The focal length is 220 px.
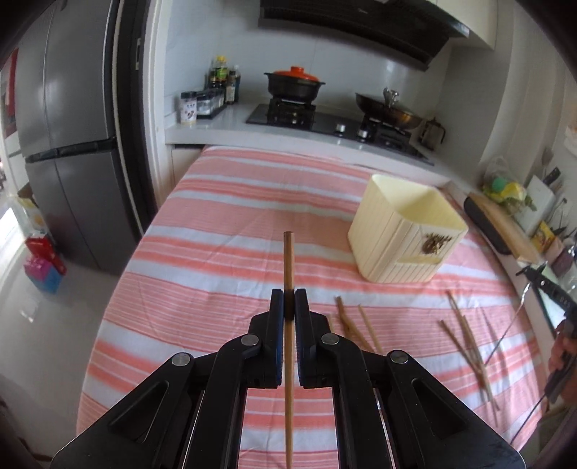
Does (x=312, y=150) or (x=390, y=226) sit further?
(x=312, y=150)

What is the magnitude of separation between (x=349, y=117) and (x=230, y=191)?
3.084 ft

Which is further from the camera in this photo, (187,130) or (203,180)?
(187,130)

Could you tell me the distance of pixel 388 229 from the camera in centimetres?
27.4

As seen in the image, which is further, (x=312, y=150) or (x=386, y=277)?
(x=312, y=150)

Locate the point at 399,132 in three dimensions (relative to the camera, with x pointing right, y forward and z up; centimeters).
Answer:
(48.9, 79.6, 46.1)

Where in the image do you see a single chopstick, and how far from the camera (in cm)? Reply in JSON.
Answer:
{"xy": [289, 260], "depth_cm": 14.4}

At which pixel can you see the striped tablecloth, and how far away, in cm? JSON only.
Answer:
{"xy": [224, 231], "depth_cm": 35.8}

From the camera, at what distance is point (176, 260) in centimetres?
29.8

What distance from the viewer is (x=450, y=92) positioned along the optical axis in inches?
30.94

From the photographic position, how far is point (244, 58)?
835mm

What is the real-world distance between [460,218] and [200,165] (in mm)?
579

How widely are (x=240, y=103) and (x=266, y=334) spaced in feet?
3.690

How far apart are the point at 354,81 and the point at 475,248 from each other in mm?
987

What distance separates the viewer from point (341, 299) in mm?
298

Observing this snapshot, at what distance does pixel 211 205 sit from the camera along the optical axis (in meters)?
0.402

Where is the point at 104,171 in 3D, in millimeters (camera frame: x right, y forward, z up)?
(-656, 575, 244)

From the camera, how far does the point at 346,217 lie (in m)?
0.439

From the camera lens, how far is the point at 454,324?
28.0 cm
